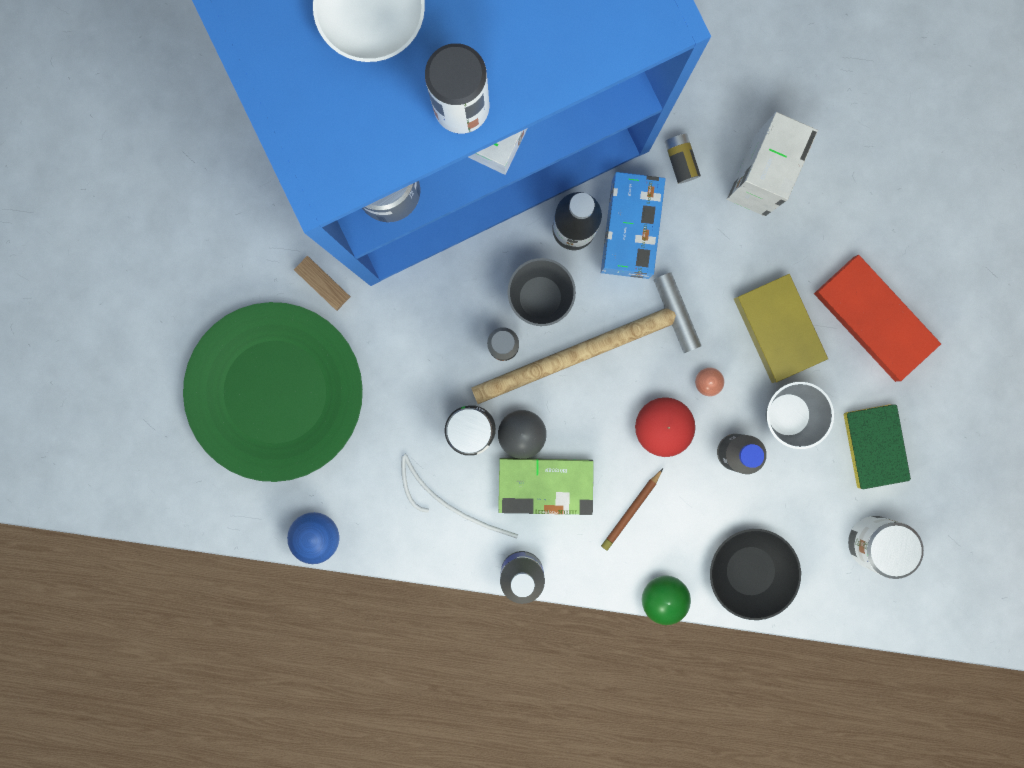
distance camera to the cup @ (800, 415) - 1.9 m.
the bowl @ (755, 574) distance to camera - 1.9 m.
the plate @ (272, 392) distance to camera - 1.9 m.
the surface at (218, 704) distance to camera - 2.7 m.
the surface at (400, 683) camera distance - 2.7 m.
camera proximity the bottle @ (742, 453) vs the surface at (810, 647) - The bottle @ (742, 453).
